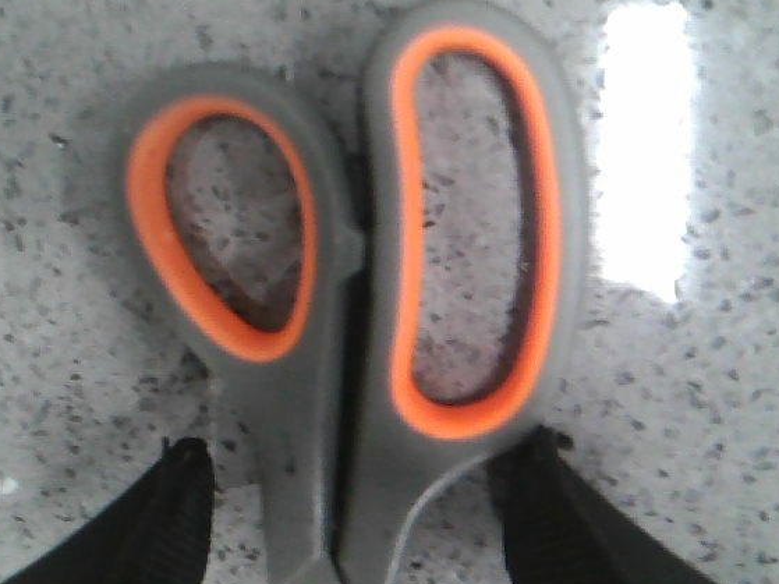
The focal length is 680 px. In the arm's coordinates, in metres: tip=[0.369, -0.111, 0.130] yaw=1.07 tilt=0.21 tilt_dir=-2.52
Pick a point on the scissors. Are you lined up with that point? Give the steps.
Scissors: pixel (354, 445)
Going straight down, the gripper lands at: (366, 474)
Error right in the picture ≈ -0.002 m
Error up in the picture ≈ 0.004 m
Picture right, in the arm's axes = (cos(yaw), sin(yaw)) = (cos(1.07), sin(1.07)) = (0.480, 0.877)
Picture up, in the arm's axes = (-sin(yaw), cos(yaw)) = (-0.877, 0.480)
Move = error right · picture right + error up · picture up = -0.002 · (0.480, 0.877) + 0.004 · (-0.877, 0.480) = (-0.004, 0.000) m
Target = tip + move = (0.369, -0.111) + (-0.004, 0.000) = (0.365, -0.111) m
Length of the move = √((-0.004)² + 0.000²) = 0.004 m
Lined up (within 0.02 m)? 0.004 < 0.02, so yes
